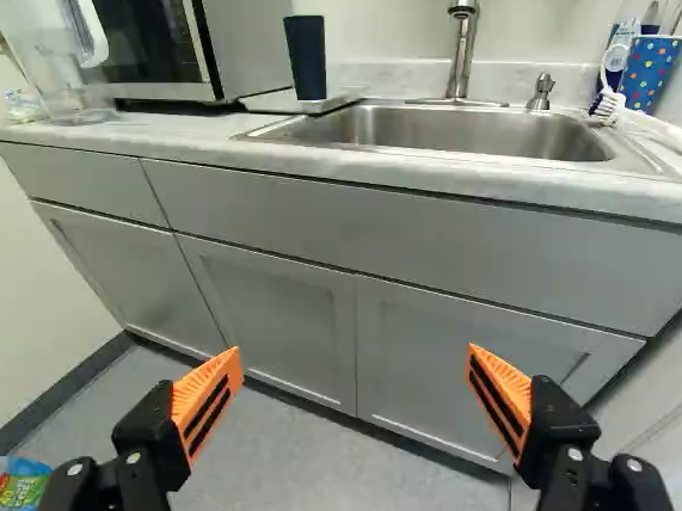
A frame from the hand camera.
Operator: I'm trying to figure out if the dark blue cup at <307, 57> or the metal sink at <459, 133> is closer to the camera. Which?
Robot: The dark blue cup.
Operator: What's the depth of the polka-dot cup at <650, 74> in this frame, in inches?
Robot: 20.7 inches.
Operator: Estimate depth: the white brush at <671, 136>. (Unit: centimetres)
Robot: 40.6 centimetres.
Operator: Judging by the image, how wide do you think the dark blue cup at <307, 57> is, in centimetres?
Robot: 7.6 centimetres.
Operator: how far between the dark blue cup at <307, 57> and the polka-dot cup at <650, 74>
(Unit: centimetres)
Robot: 68.9 centimetres.
